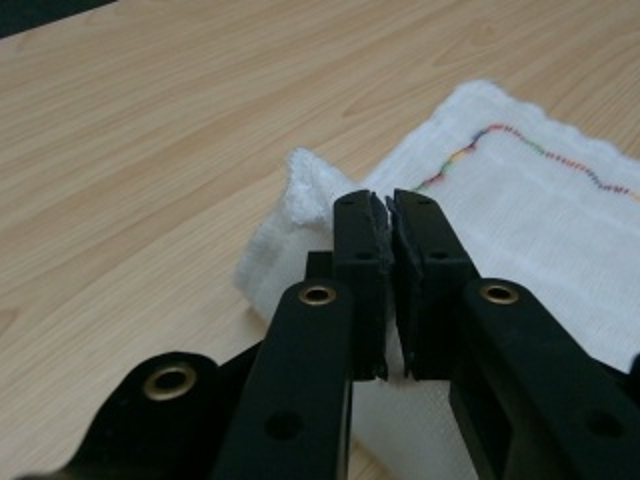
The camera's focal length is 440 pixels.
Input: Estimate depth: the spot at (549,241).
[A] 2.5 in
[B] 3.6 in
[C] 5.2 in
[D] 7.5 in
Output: [D]
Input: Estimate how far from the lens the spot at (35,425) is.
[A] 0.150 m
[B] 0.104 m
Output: [A]
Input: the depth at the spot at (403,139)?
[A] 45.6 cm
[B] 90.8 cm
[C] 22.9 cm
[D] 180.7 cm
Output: [C]
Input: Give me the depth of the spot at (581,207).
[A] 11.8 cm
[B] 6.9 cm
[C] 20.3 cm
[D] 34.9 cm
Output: [C]
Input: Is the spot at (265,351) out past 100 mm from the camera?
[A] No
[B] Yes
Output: [A]
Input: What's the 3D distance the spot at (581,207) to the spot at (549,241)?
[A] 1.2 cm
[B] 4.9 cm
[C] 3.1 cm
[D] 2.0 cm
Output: [C]
